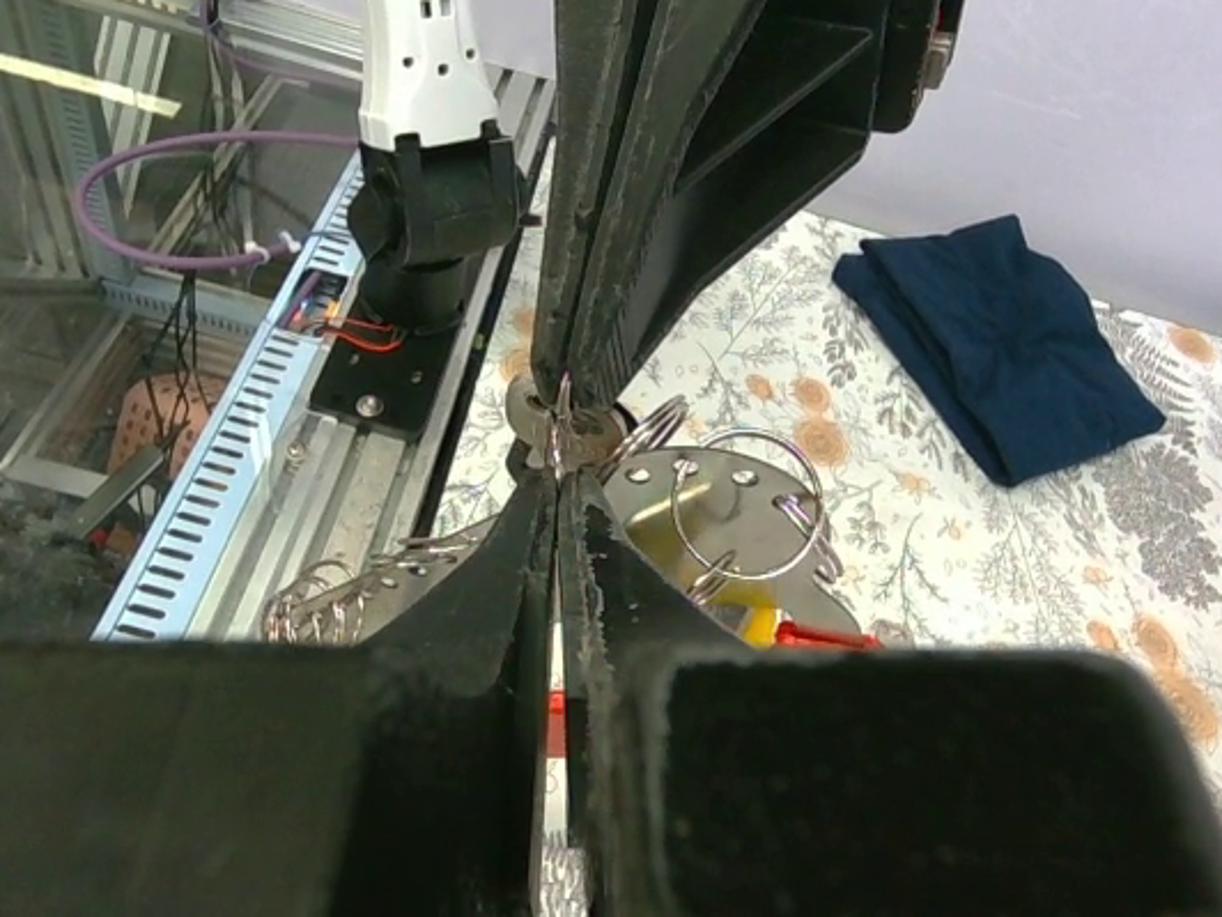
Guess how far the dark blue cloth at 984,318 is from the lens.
67 cm

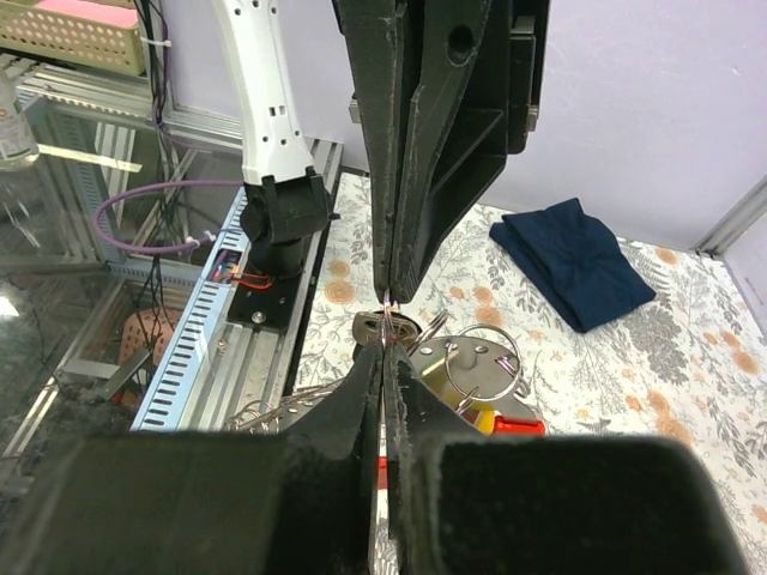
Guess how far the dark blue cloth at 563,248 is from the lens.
71 cm

